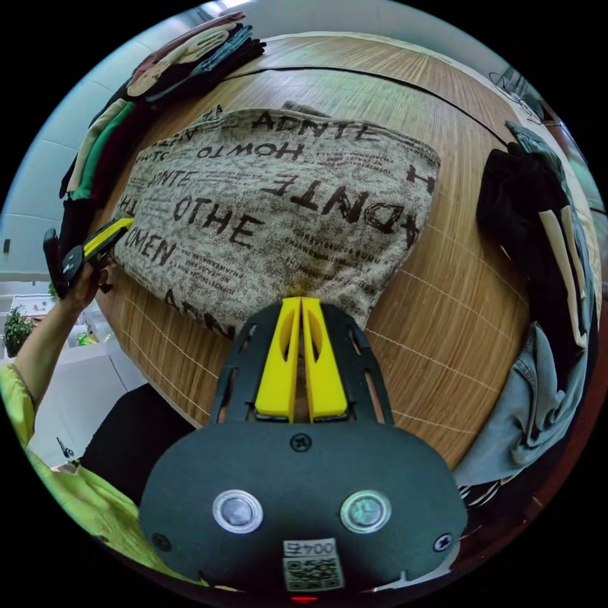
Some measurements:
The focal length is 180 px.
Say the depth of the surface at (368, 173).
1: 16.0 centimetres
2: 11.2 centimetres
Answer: 1
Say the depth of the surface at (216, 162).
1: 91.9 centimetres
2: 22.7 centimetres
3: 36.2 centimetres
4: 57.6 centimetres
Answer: 2
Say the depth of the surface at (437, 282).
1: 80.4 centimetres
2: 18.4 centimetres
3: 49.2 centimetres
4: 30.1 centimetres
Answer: 2
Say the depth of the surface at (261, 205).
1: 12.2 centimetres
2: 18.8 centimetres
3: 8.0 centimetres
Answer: 2
